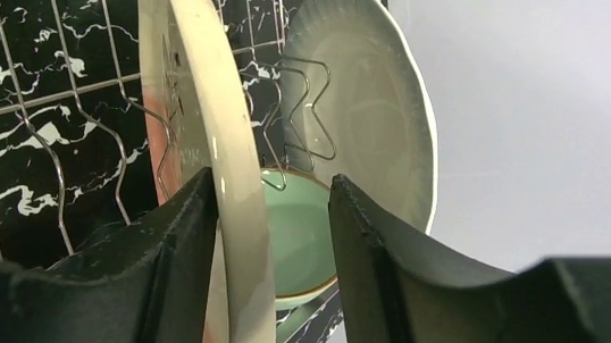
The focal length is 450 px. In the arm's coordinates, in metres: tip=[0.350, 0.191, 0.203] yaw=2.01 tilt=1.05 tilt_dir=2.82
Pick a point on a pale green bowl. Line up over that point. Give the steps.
Pale green bowl: at (312, 278)
Where the gripper would land: (37, 117)
Gap right in the picture ≈ 0.103 m
Gap up in the picture ≈ -0.105 m
Picture right, in the arm's axes = (cos(yaw), sin(yaw)) = (cos(2.01), sin(2.01)) = (-0.425, 0.905)
Picture up, in the arm's axes = (-sin(yaw), cos(yaw)) = (-0.905, -0.425)
Move = gap right * picture right + gap up * picture up = 0.103 * (-0.425, 0.905) + (-0.105) * (-0.905, -0.425) = (0.051, 0.138) m
New position = tip + move = (0.350, 0.191) + (0.051, 0.138) = (0.401, 0.329) m
Length of the move = sqrt(0.051^2 + 0.138^2) = 0.147 m
Already lined up (within 0.02 m)? 0.147 >= 0.02, so no
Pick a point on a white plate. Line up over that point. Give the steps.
White plate: at (194, 40)
Where the gripper would land: (37, 117)
Gap right in the picture ≈ -0.024 m (measured parallel to the ground, though from here the point appears right of the landing spot)
Gap up in the picture ≈ 0.046 m
Picture right, in the arm's axes = (cos(yaw), sin(yaw)) = (cos(2.01), sin(2.01)) = (-0.425, 0.905)
Picture up, in the arm's axes = (-sin(yaw), cos(yaw)) = (-0.905, -0.425)
Move = gap right * picture right + gap up * picture up = -0.024 * (-0.425, 0.905) + 0.046 * (-0.905, -0.425) = (-0.031, -0.041) m
New position = tip + move = (0.350, 0.191) + (-0.031, -0.041) = (0.319, 0.150) m
Length of the move = sqrt((-0.031)^2 + (-0.041)^2) = 0.051 m
Already lined up (within 0.02 m)? 0.051 >= 0.02, so no
